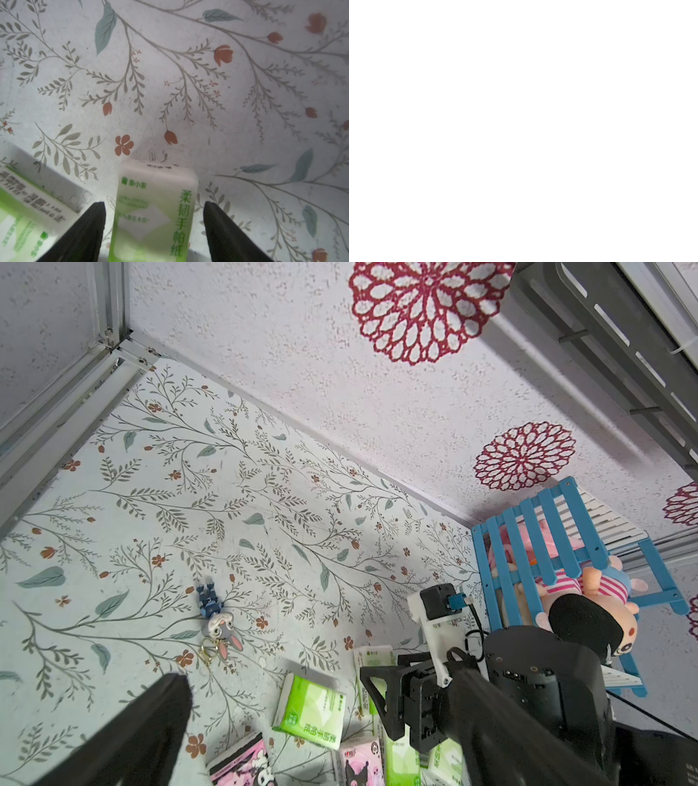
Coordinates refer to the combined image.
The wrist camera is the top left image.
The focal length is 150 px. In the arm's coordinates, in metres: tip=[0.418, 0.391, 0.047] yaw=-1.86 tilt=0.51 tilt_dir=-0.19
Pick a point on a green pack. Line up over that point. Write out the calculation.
Green pack: pixel (153, 211)
Where the gripper would land: (154, 212)
Error right in the image ≈ -0.001 m
Error up in the image ≈ 0.002 m
Image right, in the arm's axes = (cos(yaw), sin(yaw)) = (cos(-1.86), sin(-1.86)) = (-0.285, -0.958)
Image up, in the arm's axes = (-sin(yaw), cos(yaw)) = (0.958, -0.285)
Move = error right × image right + error up × image up = -0.001 × (-0.285, -0.958) + 0.002 × (0.958, -0.285) = (0.002, 0.000) m
New position = tip + move = (0.418, 0.391) + (0.002, 0.000) = (0.420, 0.391) m
Length of the move = √(0.002² + 0.000²) = 0.002 m
Lined up already (within 0.02 m)? 0.002 < 0.02, so yes
